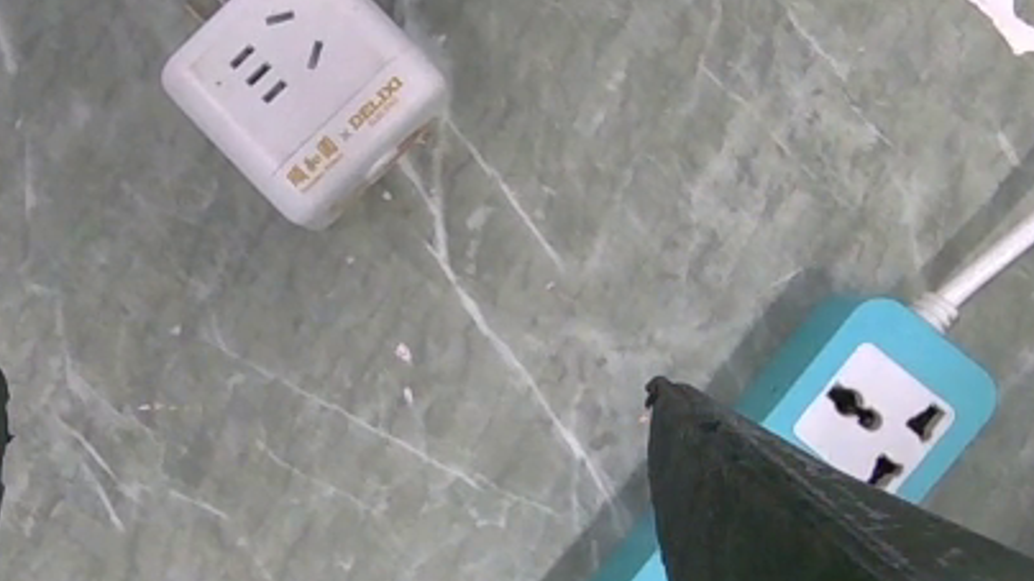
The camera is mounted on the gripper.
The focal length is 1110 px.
<question>Suppose the picture is shown in a mirror. Does the white cube socket then appear on the right?</question>
<answer>yes</answer>
<question>If the white cube socket gets towed away from the middle of the image, which side goes first, right or left?</question>
<answer>left</answer>
